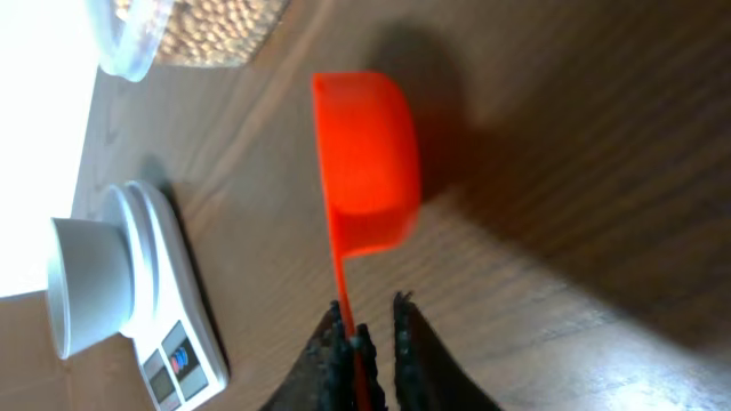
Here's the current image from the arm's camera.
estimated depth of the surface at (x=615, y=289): 10.7 cm
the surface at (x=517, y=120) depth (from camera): 12.3 cm
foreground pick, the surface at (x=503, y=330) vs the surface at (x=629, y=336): the surface at (x=629, y=336)
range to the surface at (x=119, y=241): 31.4 cm
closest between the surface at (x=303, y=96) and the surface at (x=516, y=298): the surface at (x=516, y=298)
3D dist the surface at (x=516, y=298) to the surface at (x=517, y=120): 6.1 cm
